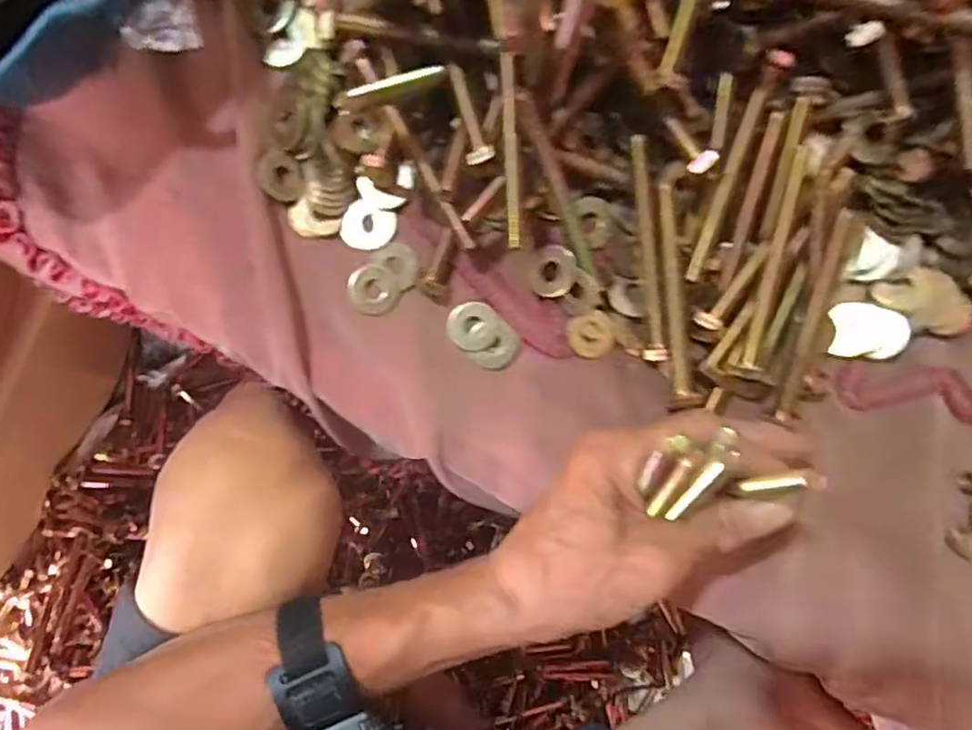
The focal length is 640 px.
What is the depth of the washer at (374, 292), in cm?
33.1
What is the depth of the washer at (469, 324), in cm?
33.0
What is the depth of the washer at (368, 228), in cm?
32.8
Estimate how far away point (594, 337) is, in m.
0.327
